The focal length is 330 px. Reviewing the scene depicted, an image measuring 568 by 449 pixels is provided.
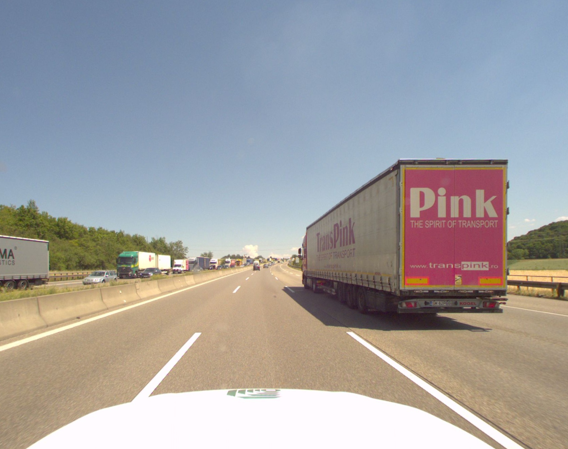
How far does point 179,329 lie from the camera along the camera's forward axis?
7.68 m

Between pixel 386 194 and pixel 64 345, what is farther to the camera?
pixel 386 194

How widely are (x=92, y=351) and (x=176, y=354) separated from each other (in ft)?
5.31

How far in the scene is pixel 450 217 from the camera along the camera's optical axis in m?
6.05

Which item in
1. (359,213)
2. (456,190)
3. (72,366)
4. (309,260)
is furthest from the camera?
(309,260)

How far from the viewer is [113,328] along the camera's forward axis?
775cm

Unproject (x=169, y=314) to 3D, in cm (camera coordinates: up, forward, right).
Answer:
(-288, 1006, -374)

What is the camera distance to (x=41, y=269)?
24.7 metres

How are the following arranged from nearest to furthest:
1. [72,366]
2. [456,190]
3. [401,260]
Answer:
[72,366]
[456,190]
[401,260]

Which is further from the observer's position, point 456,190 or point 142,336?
point 456,190

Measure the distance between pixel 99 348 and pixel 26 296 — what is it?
5.14 meters

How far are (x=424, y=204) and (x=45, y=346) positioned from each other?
26.6 feet

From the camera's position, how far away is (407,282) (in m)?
7.44

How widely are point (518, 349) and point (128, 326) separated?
8368 mm

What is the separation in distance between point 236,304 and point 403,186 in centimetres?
800

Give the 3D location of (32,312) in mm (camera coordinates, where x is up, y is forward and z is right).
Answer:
(-2181, 7524, -6376)

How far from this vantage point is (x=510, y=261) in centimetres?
741

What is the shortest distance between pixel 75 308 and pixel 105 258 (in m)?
69.6

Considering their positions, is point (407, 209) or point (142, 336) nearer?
point (142, 336)

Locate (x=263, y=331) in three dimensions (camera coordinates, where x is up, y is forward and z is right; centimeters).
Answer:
(-250, 754, -50)

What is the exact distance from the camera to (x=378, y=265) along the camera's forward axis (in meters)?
9.31

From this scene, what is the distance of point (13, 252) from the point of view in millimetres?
22077

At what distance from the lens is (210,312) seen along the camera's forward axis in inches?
417
